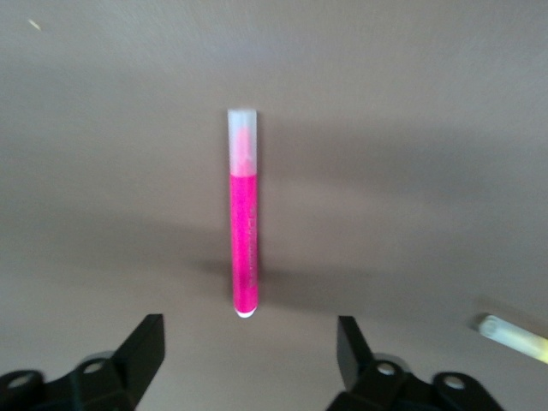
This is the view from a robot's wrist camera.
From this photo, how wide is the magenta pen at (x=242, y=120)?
1.5 cm

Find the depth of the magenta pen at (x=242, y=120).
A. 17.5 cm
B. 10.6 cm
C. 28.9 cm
A

